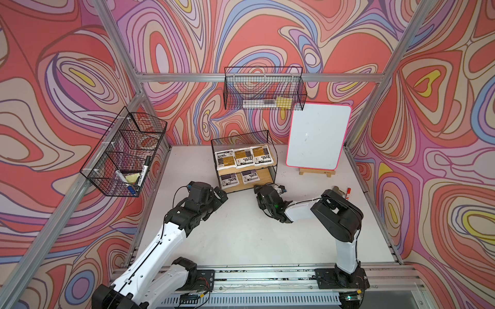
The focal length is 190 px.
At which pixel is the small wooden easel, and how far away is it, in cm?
(328, 172), 103.0 cm
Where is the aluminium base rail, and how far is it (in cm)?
(215, 287), 73.8 cm
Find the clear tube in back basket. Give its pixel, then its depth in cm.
(250, 103), 83.1 cm
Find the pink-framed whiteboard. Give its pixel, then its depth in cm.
(318, 132), 95.4 cm
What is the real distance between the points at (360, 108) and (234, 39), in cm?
77.3
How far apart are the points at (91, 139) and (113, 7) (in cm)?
51.1
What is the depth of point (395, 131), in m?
0.868
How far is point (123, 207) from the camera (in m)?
0.845
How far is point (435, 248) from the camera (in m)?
0.680
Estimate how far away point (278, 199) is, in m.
0.765
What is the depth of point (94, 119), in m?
0.685
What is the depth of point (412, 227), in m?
0.770
